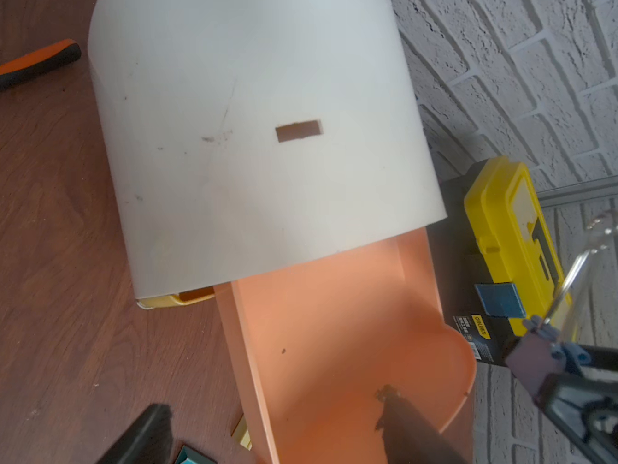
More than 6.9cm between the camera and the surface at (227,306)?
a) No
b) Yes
b)
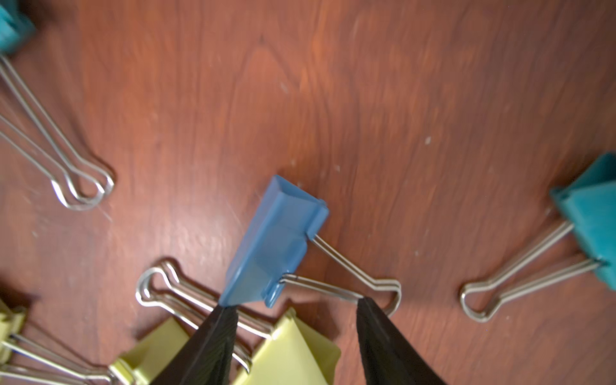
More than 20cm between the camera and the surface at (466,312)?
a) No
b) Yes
a)
